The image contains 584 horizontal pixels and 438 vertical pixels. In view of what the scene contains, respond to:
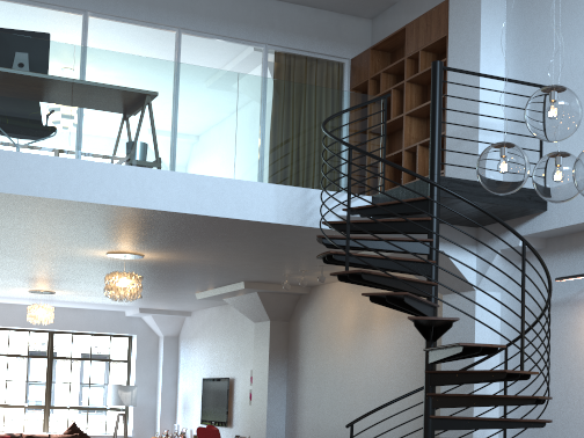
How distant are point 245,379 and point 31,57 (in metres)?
8.66

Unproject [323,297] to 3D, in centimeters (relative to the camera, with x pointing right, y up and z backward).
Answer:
(43, -107, -1402)

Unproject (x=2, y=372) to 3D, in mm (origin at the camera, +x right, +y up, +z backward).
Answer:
(-5374, -2848, -18840)

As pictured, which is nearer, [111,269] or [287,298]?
[111,269]

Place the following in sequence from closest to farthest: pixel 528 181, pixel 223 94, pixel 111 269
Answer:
pixel 223 94
pixel 528 181
pixel 111 269

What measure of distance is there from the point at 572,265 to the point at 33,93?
16.4 feet

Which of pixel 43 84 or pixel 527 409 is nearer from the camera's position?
pixel 43 84

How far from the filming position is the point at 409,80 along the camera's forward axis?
11964 millimetres

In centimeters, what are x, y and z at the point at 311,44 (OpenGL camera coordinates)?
(24, 218, -1319)

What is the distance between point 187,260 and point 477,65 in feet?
13.1

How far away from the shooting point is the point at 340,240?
346 inches

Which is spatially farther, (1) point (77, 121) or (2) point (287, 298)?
(2) point (287, 298)

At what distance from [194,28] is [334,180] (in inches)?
146

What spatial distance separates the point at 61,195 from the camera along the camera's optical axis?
340 inches

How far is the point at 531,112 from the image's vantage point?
4.37 meters

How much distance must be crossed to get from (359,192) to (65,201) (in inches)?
111

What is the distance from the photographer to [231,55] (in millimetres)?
12785

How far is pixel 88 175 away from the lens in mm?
8754

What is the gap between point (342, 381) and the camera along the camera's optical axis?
43.5 feet

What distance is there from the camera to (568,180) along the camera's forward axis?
469 cm

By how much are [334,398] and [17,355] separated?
800 cm

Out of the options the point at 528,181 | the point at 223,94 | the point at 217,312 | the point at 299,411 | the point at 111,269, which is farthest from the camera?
the point at 217,312

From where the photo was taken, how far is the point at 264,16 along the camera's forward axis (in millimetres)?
12970
